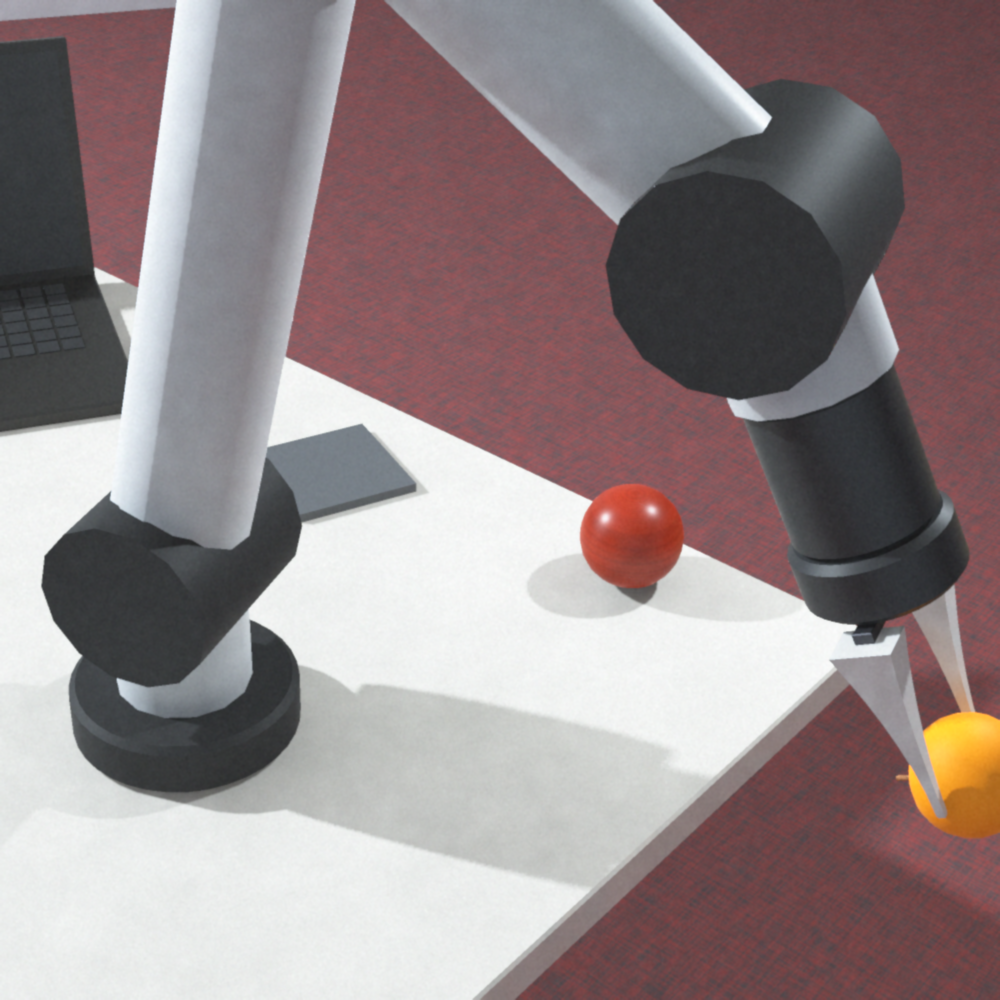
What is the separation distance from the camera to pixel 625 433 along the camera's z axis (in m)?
2.982

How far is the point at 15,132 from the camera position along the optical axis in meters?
1.496

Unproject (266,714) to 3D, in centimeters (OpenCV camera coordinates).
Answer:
(-13.4, 12.3, 106.9)

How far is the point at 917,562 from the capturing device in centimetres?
82.9

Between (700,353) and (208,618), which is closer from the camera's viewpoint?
(700,353)

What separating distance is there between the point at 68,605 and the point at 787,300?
1.514 ft

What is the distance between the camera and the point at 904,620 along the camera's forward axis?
2597 mm

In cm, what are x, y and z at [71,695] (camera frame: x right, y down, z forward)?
(-24.9, 11.3, 108.1)

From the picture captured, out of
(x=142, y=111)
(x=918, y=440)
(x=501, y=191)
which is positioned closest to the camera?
(x=918, y=440)

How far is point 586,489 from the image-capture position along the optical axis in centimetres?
284.4

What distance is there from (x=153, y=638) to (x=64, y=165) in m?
0.641

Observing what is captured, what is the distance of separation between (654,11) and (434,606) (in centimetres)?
52.8

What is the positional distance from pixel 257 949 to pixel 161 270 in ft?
1.159

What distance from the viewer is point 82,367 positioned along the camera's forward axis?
1432 millimetres

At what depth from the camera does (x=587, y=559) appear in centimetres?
122.2

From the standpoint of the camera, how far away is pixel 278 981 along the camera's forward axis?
951 millimetres

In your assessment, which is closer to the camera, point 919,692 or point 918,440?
point 918,440
